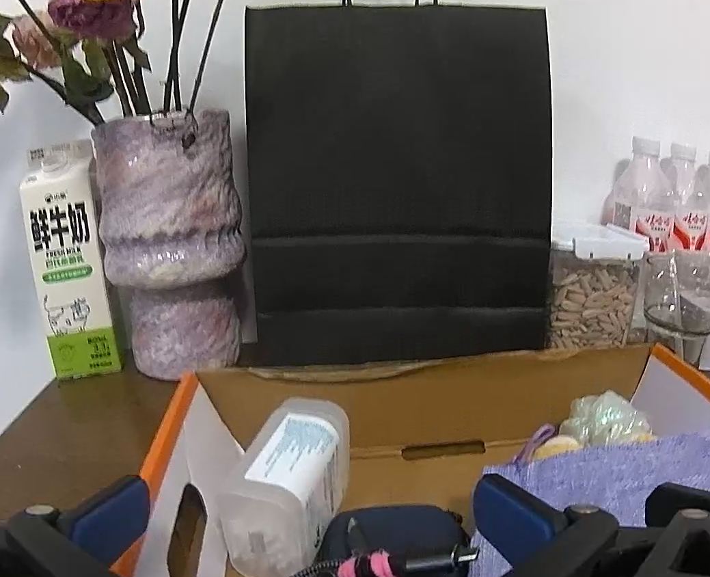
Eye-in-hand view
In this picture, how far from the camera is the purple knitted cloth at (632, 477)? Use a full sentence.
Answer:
The purple knitted cloth at (632, 477) is at a depth of 198 millimeters.
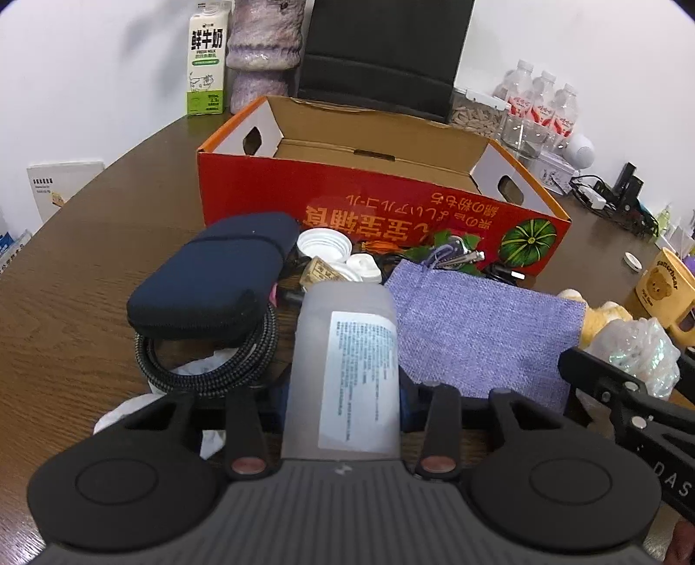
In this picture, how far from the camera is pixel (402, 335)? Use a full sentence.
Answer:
Pixel (402, 335) is at a depth of 193 millimeters.
